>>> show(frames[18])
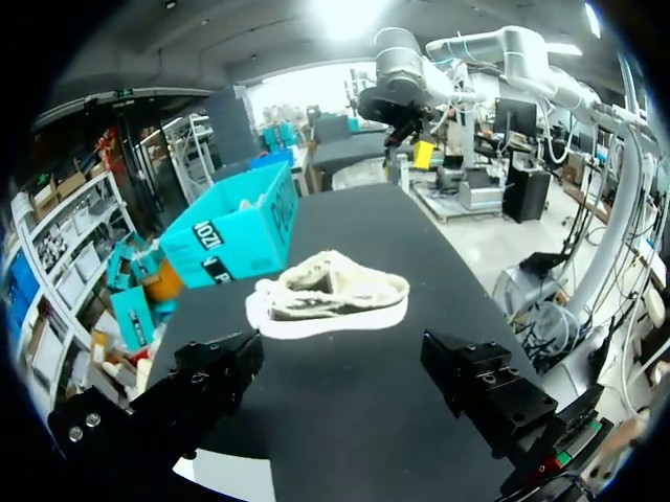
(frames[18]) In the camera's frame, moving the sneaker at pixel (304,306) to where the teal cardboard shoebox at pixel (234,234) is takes 0.16 metres to the left, 0.11 metres up and 0.11 metres forward.
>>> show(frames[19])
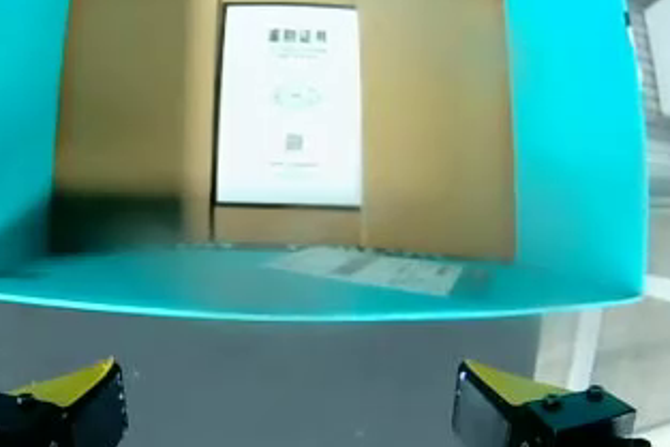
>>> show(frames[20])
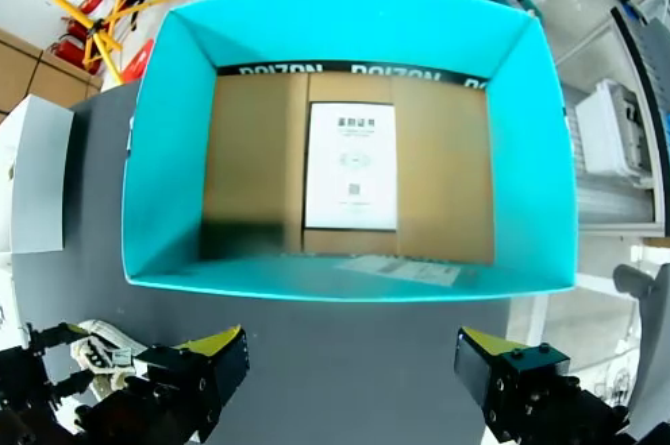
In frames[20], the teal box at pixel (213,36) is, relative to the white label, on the left.
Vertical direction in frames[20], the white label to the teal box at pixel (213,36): up.
